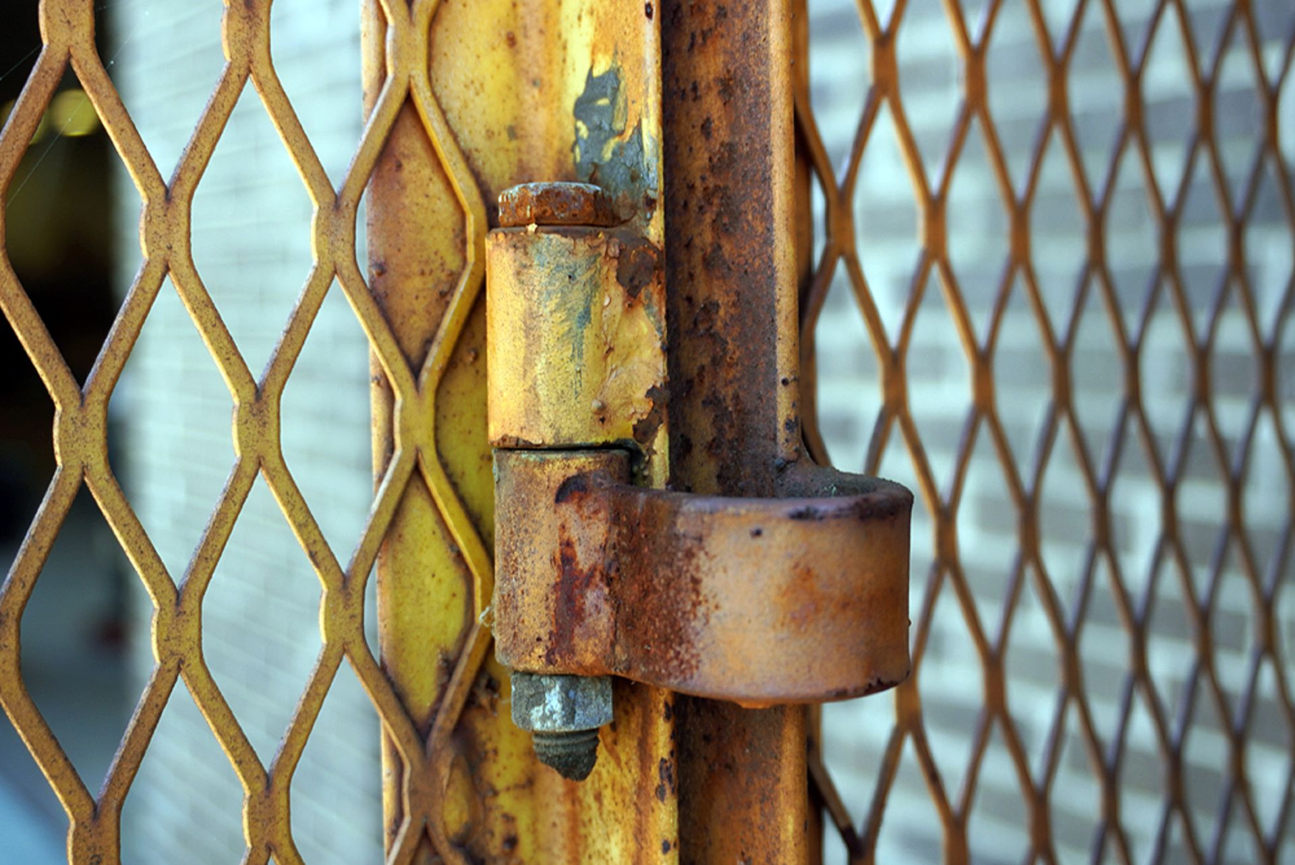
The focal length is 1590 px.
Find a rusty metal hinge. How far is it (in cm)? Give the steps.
Location: (643, 537)
Edge pixels: (487, 241), (782, 702)
Apparent size = √((782 - 487)² + (702 - 241)²) = 547 px
Real size ≈ 10.3 cm
Distance = focal length · real size / apparent size = 1590 · 10.3 / 547 = 29.9 cm
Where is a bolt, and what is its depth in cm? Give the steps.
Location: (562, 718)
Edge pixels: (539, 673), (589, 772)
Apparent size = √((589 - 539)² + (772 - 673)²) = 111 px
Real size ≈ 2.1 cm
Distance = focal length · real size / apparent size = 1590 · 2.1 / 111 = 30.1 cm
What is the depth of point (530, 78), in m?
0.328
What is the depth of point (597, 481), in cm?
30.2
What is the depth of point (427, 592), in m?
0.329
